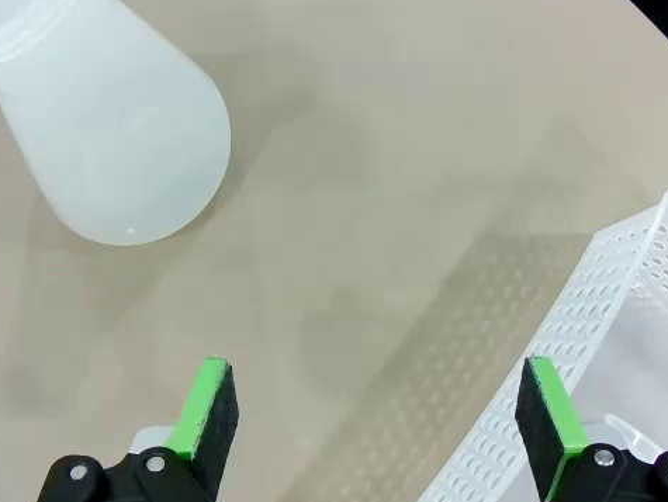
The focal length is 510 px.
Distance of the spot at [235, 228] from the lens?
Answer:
The spot at [235, 228] sits 0.260 m from the camera.
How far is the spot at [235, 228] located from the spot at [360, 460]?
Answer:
The direct distance between the spot at [235, 228] and the spot at [360, 460] works out to 0.138 m.
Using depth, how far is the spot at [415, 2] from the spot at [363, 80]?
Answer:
The 3D distance between the spot at [415, 2] and the spot at [363, 80] comes to 0.066 m.
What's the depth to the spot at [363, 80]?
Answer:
The spot at [363, 80] appears at a camera distance of 0.276 m.
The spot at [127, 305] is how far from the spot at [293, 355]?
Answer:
The spot at [293, 355] and the spot at [127, 305] are 0.090 m apart.
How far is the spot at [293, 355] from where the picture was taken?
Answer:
From where the picture was taken, the spot at [293, 355] is about 0.257 m away.
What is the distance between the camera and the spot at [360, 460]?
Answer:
The spot at [360, 460] has a depth from the camera of 0.256 m.
